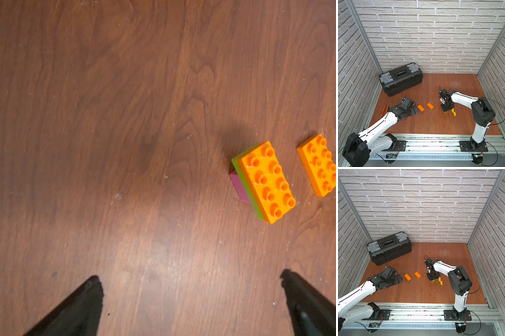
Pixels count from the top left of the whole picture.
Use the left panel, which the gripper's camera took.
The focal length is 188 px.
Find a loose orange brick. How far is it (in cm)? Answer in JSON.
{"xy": [318, 166], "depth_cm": 21.5}
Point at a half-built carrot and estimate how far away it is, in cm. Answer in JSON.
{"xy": [266, 179], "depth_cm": 16.3}
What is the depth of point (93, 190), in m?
0.16
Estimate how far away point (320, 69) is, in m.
0.23
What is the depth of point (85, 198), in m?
0.16
